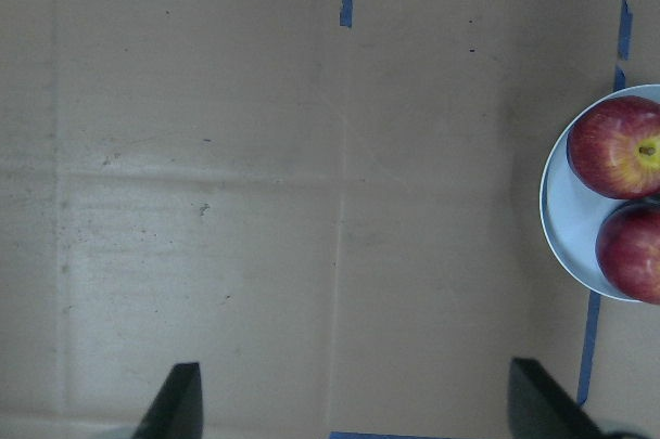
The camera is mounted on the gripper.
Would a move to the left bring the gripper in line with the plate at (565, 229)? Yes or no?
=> no
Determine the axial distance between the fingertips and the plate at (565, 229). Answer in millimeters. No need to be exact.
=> 275 millimeters
